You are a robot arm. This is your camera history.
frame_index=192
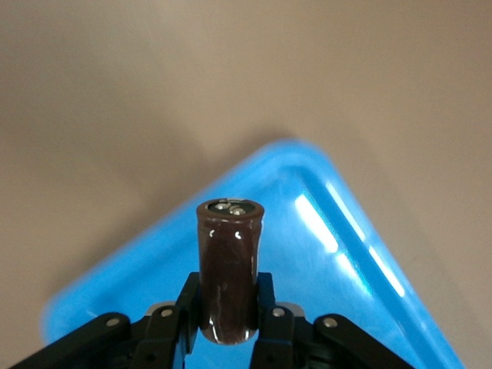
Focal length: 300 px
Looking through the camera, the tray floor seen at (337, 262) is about 262 mm away.
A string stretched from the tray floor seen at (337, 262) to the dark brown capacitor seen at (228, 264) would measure 163 mm.
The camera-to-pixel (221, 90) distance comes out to 239 mm.
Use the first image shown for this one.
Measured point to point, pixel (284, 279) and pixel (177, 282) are 94 mm apart.
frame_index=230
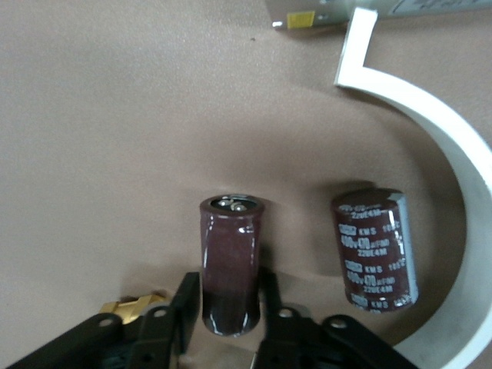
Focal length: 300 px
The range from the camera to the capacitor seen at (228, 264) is 129 mm.
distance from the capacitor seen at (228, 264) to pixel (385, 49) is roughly 112 mm
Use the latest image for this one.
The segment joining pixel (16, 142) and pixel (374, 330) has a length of 220 mm.
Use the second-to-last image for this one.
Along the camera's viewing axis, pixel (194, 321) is 134 mm out.
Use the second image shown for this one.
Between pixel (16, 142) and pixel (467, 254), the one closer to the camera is pixel (467, 254).
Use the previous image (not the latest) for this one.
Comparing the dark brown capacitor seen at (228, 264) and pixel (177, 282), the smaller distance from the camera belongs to the dark brown capacitor seen at (228, 264).
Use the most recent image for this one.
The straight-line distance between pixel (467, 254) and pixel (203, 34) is 157 mm.
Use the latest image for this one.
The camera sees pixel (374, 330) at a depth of 156 mm.
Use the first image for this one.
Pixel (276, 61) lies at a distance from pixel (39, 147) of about 203 mm.
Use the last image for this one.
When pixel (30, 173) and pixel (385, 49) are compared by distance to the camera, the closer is pixel (385, 49).
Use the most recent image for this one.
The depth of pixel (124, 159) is 156 mm.
